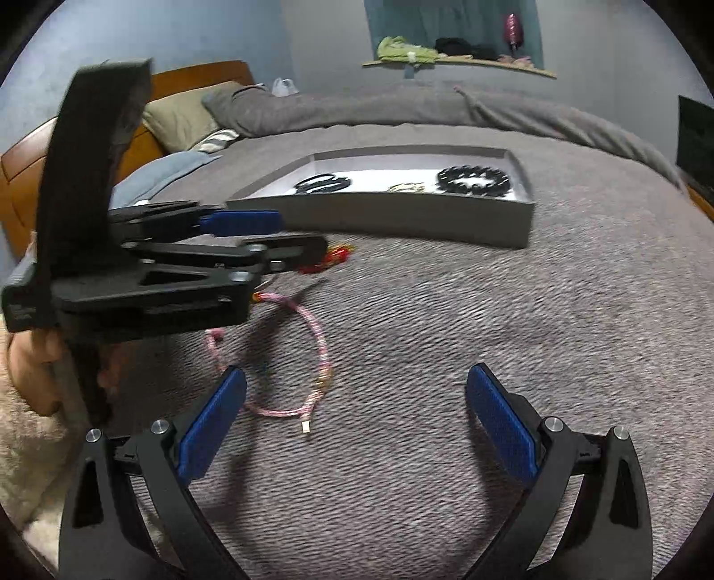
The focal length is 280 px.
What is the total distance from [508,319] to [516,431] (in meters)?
0.07

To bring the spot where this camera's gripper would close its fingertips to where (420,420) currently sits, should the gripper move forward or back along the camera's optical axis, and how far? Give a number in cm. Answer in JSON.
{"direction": "back", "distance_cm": 2.2}

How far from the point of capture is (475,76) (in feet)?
4.93

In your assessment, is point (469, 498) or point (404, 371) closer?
point (469, 498)

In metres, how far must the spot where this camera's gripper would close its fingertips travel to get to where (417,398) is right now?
0.03

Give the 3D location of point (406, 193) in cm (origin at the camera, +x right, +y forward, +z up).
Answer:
(3.7, 18.2, 7.0)

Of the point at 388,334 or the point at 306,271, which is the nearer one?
the point at 388,334

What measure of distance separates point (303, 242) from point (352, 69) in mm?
2473

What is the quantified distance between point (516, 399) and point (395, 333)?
6.7 centimetres

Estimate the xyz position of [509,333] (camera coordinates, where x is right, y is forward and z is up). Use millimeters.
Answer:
(77, 119, -20)

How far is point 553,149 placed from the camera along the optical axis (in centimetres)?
41.6

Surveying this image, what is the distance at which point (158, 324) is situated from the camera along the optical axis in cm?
7.9

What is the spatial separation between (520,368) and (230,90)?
1.44 m

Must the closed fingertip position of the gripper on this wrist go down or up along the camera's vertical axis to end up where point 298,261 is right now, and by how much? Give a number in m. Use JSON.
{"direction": "up", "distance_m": 0.052}

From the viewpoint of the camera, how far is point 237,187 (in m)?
0.43

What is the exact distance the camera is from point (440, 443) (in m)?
0.10

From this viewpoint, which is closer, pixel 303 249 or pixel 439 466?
pixel 439 466

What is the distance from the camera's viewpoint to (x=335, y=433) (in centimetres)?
11.0

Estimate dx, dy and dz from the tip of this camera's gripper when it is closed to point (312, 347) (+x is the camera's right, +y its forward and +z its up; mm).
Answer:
(-21, 5, 9)

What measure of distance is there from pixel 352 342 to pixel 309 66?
267.6 centimetres

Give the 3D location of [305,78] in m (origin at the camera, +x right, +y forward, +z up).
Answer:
(-0.426, 1.900, 1.935)

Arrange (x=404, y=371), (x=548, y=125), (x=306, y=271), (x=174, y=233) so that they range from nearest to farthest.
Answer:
(x=404, y=371)
(x=174, y=233)
(x=306, y=271)
(x=548, y=125)

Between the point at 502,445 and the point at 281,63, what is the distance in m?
2.64

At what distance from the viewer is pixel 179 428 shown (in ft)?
0.21

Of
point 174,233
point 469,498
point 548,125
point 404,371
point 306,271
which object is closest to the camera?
point 469,498

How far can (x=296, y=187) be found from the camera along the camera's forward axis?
35.6 cm

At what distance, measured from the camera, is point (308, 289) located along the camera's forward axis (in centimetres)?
16.9
